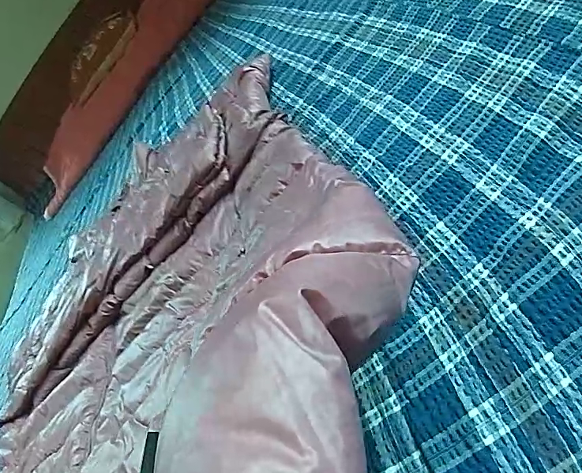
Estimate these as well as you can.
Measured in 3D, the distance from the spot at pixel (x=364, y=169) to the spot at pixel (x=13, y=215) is 1.975 m.
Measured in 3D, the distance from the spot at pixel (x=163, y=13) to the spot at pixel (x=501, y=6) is 1.417 m.
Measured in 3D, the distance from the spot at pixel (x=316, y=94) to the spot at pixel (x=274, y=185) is 0.118 m.
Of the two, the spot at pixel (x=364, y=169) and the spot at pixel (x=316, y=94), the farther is the spot at pixel (x=316, y=94).
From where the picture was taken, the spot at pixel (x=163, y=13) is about 1.445 m away.
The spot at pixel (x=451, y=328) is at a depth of 0.186 m.
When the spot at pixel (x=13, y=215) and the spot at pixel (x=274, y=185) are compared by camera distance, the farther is the spot at pixel (x=13, y=215).
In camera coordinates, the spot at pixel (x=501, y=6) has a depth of 0.269 m.
